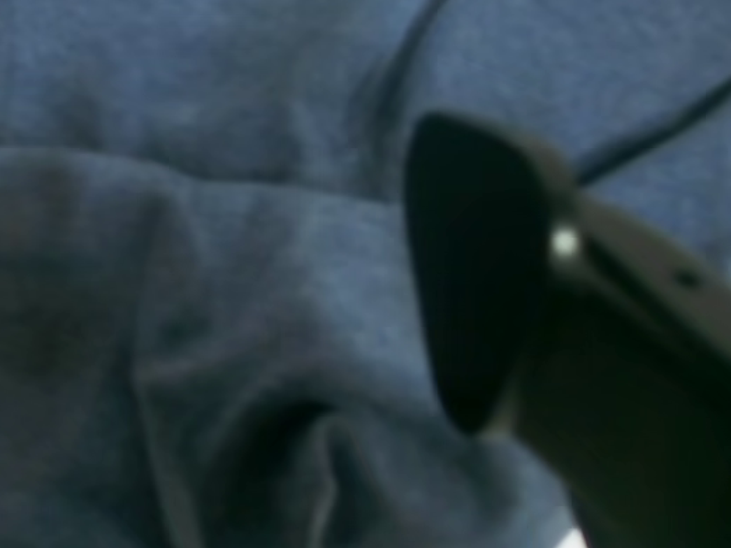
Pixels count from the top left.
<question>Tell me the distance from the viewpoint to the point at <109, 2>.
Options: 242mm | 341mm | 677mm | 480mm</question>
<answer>242mm</answer>
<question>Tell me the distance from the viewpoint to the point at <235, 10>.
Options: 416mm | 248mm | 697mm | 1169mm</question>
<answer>248mm</answer>
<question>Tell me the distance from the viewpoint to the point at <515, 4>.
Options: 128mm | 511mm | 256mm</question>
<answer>256mm</answer>
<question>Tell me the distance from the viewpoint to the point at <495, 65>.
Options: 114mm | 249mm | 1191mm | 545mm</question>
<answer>249mm</answer>
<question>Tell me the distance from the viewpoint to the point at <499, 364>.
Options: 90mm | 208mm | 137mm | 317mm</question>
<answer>90mm</answer>
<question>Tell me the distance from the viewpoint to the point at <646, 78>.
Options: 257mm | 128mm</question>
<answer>257mm</answer>
